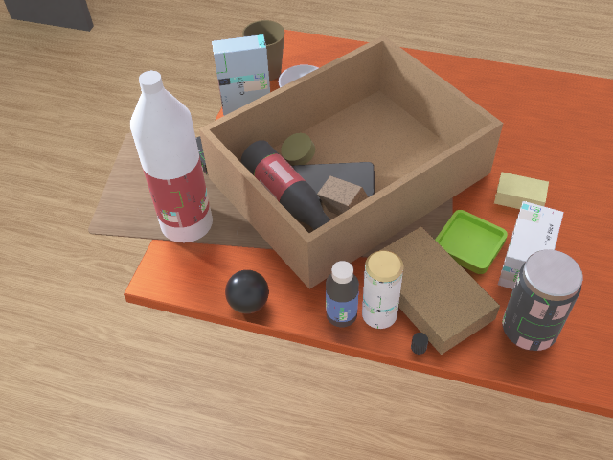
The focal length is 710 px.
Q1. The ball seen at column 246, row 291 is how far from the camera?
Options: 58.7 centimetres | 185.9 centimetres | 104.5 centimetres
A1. 104.5 centimetres

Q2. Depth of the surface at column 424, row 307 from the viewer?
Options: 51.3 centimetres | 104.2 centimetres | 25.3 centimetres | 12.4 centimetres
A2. 104.2 centimetres

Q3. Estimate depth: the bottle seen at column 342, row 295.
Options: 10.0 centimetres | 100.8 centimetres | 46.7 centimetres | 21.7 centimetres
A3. 100.8 centimetres

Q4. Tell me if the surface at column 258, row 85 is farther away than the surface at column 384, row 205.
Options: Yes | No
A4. Yes

